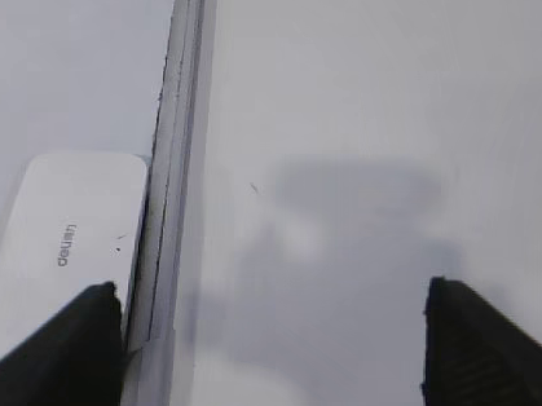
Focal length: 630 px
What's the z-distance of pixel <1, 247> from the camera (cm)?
30.2

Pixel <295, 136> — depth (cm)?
40.5

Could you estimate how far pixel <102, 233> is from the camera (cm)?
31.0

